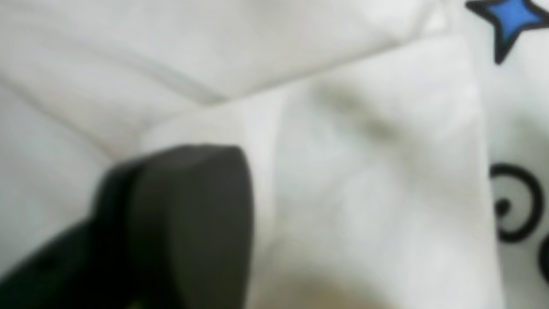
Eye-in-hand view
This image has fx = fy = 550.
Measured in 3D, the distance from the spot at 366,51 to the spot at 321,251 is 67 millimetres.
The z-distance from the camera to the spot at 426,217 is 155 millimetres.
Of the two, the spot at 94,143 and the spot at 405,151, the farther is the spot at 94,143.
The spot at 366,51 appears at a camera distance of 176 millimetres.
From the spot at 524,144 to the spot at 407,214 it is 40 millimetres.
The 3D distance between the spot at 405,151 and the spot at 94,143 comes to 138 millimetres.
